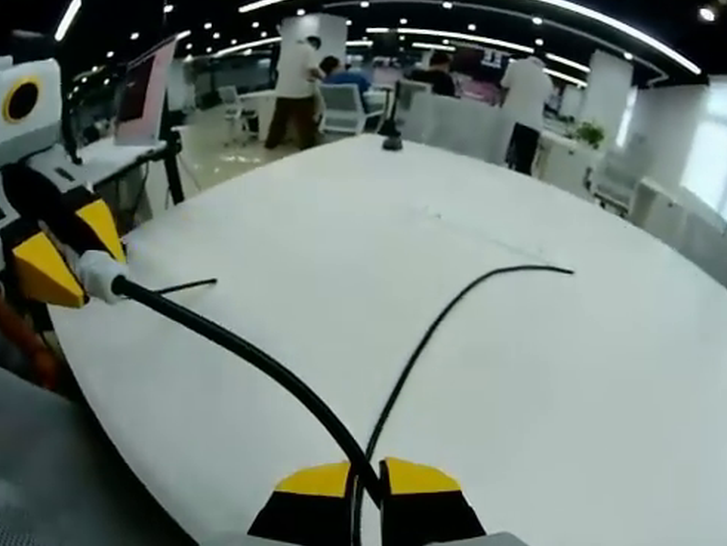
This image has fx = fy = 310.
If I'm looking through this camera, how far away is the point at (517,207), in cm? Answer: 69.9 centimeters
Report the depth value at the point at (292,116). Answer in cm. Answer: 329.0 centimeters
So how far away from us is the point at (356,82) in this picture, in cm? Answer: 245.3 centimeters
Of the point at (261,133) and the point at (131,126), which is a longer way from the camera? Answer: The point at (261,133)
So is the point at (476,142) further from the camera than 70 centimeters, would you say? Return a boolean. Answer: True
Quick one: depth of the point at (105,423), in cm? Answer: 20.9 centimeters
